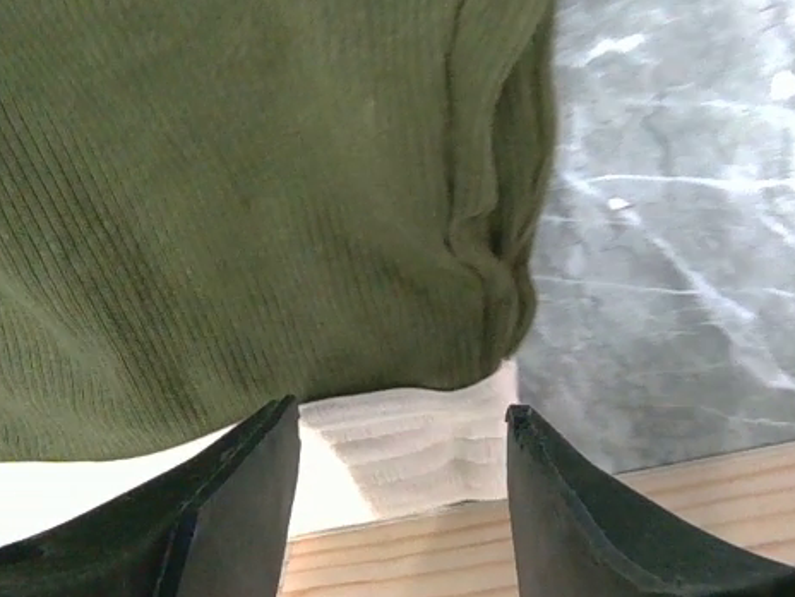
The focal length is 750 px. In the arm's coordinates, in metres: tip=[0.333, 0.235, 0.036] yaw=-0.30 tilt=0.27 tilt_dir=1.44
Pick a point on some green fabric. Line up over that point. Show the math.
Green fabric: pixel (148, 144)
Where the gripper would land: (405, 355)
Offset right in the image ≈ -0.048 m
Offset up in the image ≈ 0.049 m
Image right, in the arm's axes = (cos(yaw), sin(yaw)) = (cos(-0.30), sin(-0.30)) = (0.955, -0.296)
Image up, in the arm's axes = (-sin(yaw), cos(yaw)) = (0.296, 0.955)
Move = offset right * image right + offset up * image up = -0.048 * (0.955, -0.296) + 0.049 * (0.296, 0.955) = (-0.031, 0.061) m
Target = tip + move = (0.333, 0.235) + (-0.031, 0.061) = (0.302, 0.296) m
Distance to move = sqrt((-0.031)^2 + 0.061^2) = 0.068 m
Lined up to begin with (within 0.02 m)? 0.068 >= 0.02, so no
